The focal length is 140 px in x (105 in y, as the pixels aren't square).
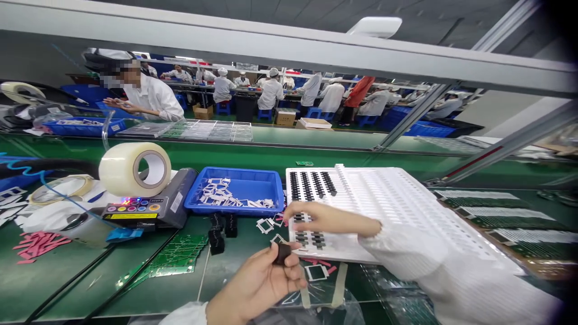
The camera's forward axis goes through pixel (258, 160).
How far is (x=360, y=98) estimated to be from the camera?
330.5 centimetres

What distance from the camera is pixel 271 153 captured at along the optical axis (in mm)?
1298

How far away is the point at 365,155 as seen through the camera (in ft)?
3.063

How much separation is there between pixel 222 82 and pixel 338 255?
3.602 meters

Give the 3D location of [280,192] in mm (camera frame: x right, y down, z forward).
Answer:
(63, 121, 402)

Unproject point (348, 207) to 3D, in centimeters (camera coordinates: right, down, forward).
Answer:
(23.9, 16.6, 37.2)

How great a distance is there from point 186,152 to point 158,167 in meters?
1.152

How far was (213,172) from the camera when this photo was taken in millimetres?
493

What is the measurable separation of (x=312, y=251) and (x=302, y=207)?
14.1 cm

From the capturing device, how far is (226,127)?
992 millimetres

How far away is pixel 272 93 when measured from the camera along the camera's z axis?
298.6 centimetres

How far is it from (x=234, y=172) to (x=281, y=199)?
0.200 m

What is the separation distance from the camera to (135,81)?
89.7 cm

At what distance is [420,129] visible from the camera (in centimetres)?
246.3

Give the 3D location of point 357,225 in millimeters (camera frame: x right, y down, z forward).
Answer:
(153, 133, 214)

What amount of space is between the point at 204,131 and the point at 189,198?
674 mm

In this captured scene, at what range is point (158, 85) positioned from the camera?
96.2 cm
